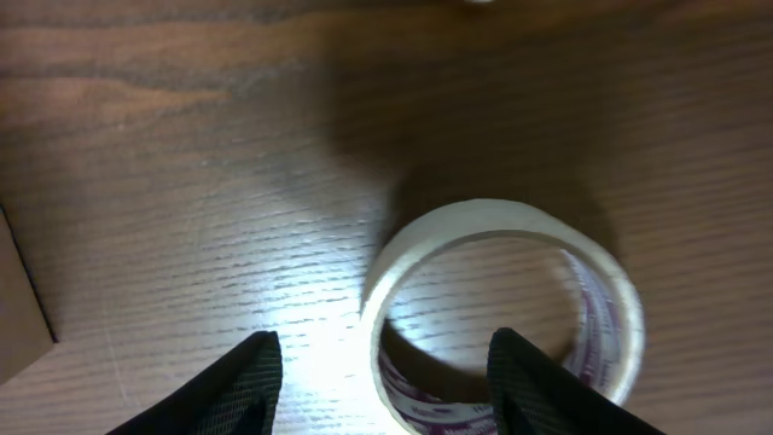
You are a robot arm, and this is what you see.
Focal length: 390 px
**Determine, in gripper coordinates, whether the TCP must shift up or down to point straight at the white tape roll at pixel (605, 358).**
You'd move down.

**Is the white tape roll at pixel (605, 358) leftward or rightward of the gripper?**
That's right.

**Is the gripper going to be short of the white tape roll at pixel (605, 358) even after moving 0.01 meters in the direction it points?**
yes

